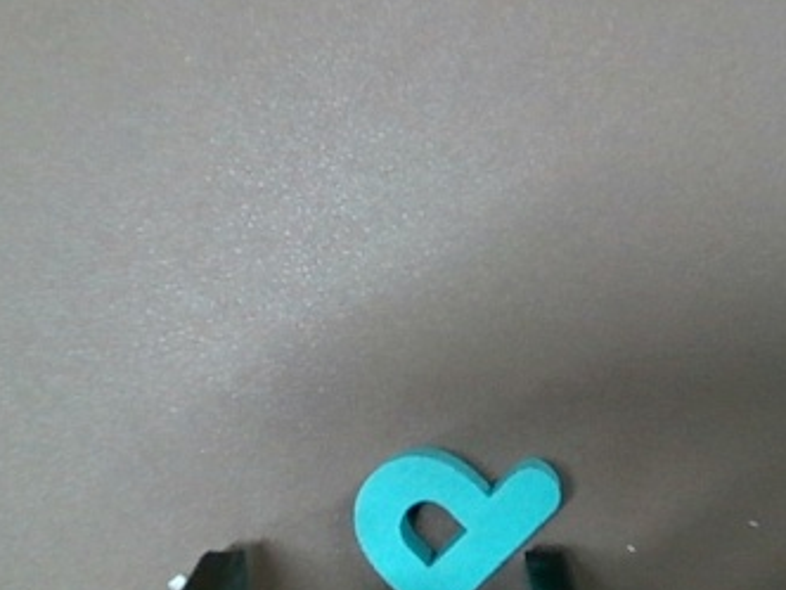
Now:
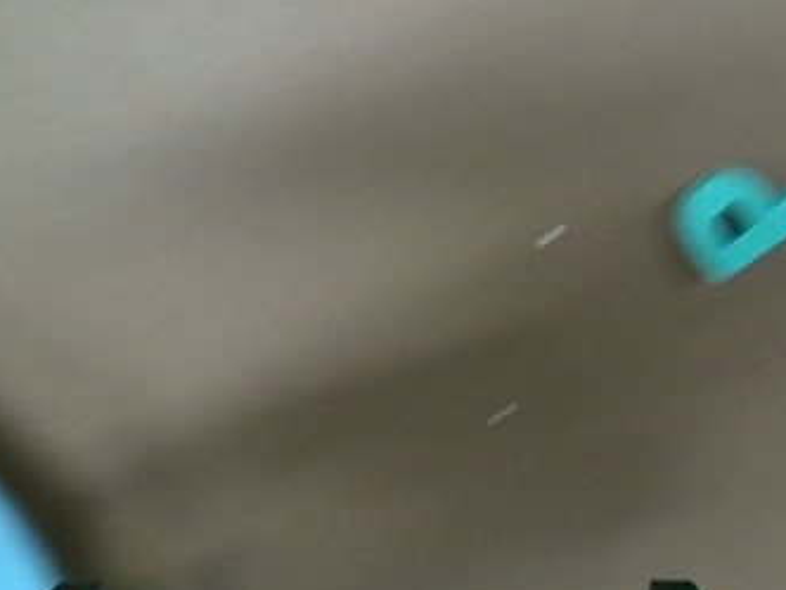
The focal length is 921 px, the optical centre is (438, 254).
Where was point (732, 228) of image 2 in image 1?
[436, 540]
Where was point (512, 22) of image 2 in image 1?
[67, 287]
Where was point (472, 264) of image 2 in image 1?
out of view
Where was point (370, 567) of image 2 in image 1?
out of view
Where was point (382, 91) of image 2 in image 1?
out of view
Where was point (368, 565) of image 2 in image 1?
out of view
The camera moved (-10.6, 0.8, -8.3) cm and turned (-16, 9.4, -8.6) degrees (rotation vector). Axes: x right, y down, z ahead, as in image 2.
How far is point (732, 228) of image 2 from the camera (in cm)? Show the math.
Same point in image 1: (436, 540)
Lens distortion: small
Corrected for the turn = (436, 540) rotated by (16, -9.4, 8.6) degrees = (264, 262)
Disparity in x = 264 - 732 = -468 px
Pixels from centre = 264 - 438 = -174 px
Depth = (focal length × move right - pixels from centre × move ahead) / disparity = (921 × (-10.6) - (-174) × (-8.3)) / (-468) = (-9762.6 - 1444.2) / (-468) = -11206.8 / (-468) = 23.9 cm
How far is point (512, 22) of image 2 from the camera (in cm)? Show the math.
Same point in image 1: (67, 287)
Lens distortion: small
Corrected for the turn = (67, 287) rotated by (16, -9.4, 8.6) degrees = (-123, -60)
Disparity in x = -123 - 512 = -635 px
Pixels from centre = -123 - 438 = -561 px
Depth = (focal length × move right - pixels from centre × move ahead) / disparity = (921 × (-10.6) - (-561) × (-8.3)) / (-635) = (-9762.6 - 4656.3) / (-635) = -14418.9 / (-635) = 22.7 cm
